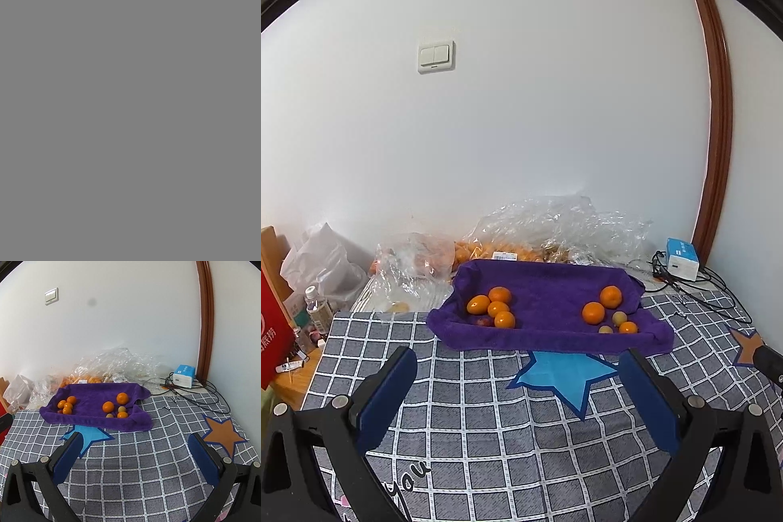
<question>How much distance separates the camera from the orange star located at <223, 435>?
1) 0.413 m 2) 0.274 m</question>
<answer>2) 0.274 m</answer>
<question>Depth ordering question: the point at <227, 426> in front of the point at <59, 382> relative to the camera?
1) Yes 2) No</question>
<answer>1) Yes</answer>
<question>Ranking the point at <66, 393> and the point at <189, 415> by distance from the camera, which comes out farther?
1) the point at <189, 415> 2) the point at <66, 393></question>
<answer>2) the point at <66, 393></answer>
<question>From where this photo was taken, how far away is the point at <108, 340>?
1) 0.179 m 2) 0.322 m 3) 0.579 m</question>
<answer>3) 0.579 m</answer>
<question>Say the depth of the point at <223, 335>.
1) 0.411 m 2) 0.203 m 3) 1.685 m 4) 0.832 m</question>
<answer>1) 0.411 m</answer>
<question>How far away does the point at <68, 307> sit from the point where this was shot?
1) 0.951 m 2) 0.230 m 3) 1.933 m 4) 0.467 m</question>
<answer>4) 0.467 m</answer>
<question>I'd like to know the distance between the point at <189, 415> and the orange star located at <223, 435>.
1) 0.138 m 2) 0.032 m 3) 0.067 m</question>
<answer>1) 0.138 m</answer>
